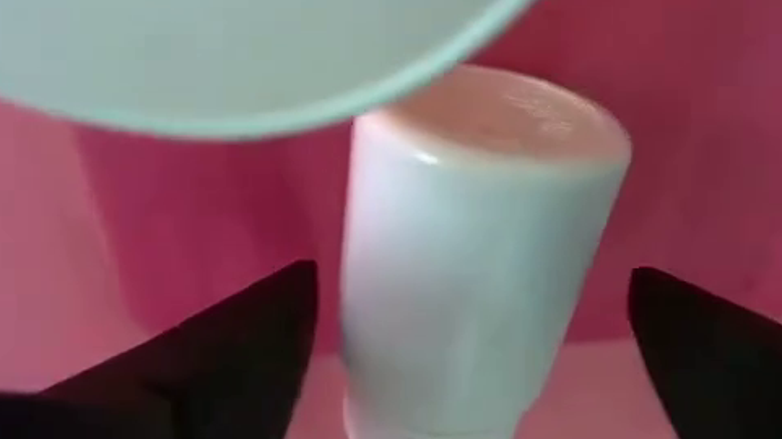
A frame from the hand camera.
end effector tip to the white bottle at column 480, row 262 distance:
34 millimetres
